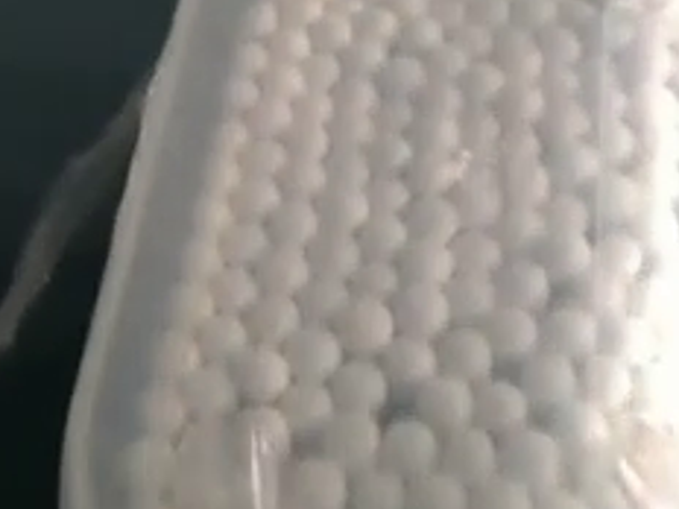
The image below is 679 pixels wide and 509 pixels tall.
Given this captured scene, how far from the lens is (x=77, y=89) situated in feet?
0.667

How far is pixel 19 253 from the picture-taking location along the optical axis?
184 mm

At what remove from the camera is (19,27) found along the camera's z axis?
213 mm

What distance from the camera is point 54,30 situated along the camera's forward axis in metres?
0.212

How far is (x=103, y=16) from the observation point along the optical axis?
213 millimetres

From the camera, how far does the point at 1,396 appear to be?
170 mm

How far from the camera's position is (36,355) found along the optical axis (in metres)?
0.174

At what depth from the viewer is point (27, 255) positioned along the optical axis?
0.603 feet

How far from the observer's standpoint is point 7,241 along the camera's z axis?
18.6 cm
